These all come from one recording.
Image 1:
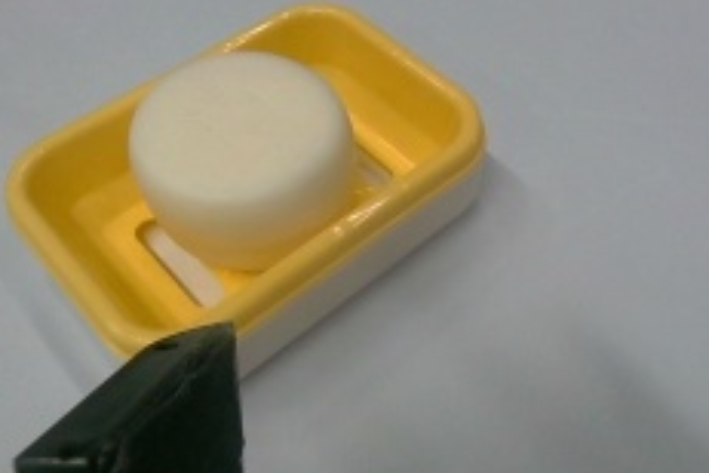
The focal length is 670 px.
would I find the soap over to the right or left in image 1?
left
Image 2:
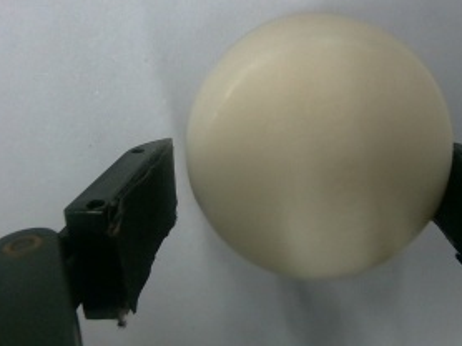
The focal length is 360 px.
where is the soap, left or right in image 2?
right
